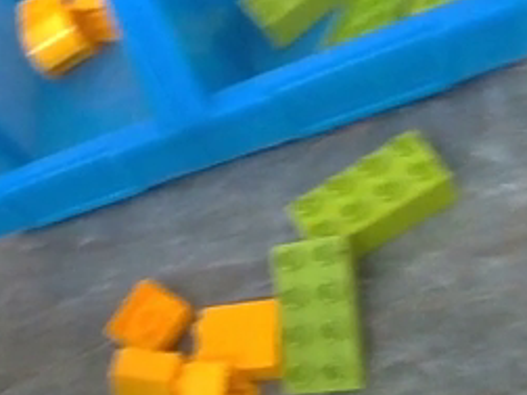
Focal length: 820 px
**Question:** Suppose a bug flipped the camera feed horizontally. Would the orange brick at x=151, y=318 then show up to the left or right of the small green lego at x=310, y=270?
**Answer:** right

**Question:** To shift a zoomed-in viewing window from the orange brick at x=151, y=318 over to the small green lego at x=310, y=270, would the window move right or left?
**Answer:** right

